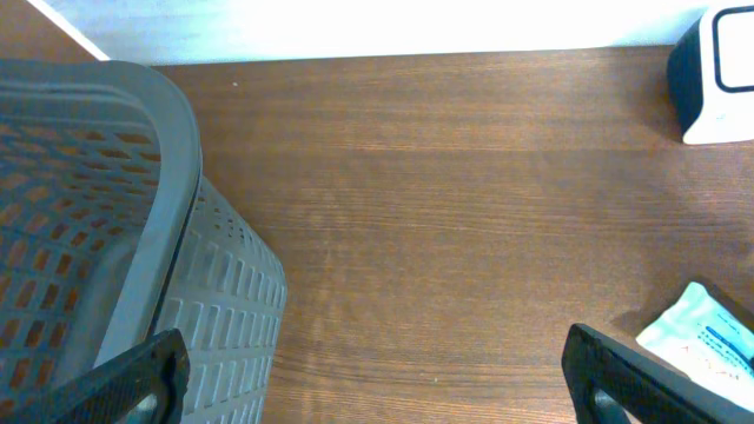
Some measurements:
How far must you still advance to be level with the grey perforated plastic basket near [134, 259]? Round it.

7 centimetres

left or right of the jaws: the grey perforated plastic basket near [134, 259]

Left

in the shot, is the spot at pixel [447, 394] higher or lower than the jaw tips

Lower

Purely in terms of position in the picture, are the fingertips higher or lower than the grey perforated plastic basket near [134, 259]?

Lower

